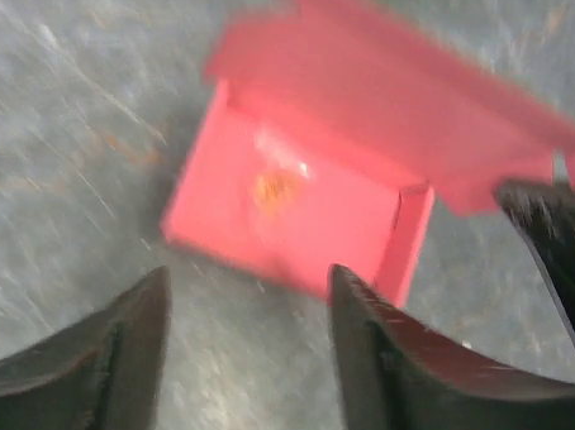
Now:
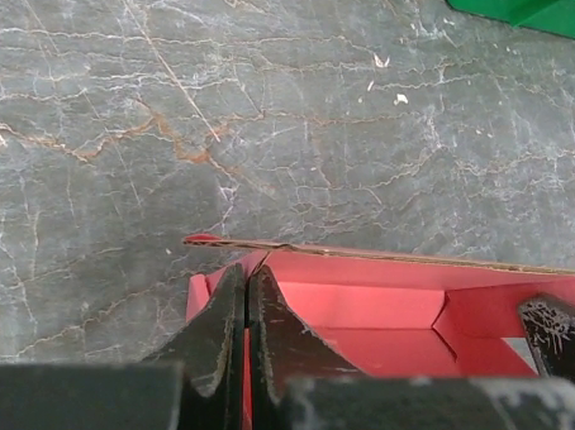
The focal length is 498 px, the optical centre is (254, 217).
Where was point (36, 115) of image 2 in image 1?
[4, 166]
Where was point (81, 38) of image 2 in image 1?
[24, 91]
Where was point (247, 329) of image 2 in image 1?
on the gripper
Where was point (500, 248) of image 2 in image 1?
hidden
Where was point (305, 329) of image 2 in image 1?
on the gripper
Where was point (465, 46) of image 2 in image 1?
out of view
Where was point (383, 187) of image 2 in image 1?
hidden
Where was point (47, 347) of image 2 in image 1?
hidden
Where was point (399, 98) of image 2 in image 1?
hidden
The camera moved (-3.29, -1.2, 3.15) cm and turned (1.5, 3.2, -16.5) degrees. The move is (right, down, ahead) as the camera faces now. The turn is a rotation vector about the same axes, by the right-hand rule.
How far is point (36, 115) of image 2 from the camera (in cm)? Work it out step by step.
In image 1: (4, 166)
Lens distortion: small
Without the rotation = (4, 166) rotated by (-1.5, -3.2, 16.5) degrees = (-6, 103)
Disparity in x = -6 − 36 = -42 px
Pixels from centre = -6 − 254 = -260 px
Depth = (focal length × move right − pixels from centre × move ahead) / disparity = (498 × (-3.29) − (-260) × 3.15) / (-42) = (-1638.42 − (-819)) / (-42) = -819.42 / (-42) = 19.5 cm
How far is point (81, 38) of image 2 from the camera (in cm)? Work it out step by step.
In image 1: (24, 91)
Lens distortion: small
Without the rotation = (24, 91) rotated by (-1.5, -3.2, 16.5) degrees = (37, 37)
Disparity in x = 37 − 81 = -44 px
Pixels from centre = 37 − 254 = -217 px
Depth = (focal length × move right − pixels from centre × move ahead) / disparity = (498 × (-3.29) − (-217) × 3.15) / (-44) = (-1638.42 − (-683.55)) / (-44) = -954.87 / (-44) = 21.7 cm
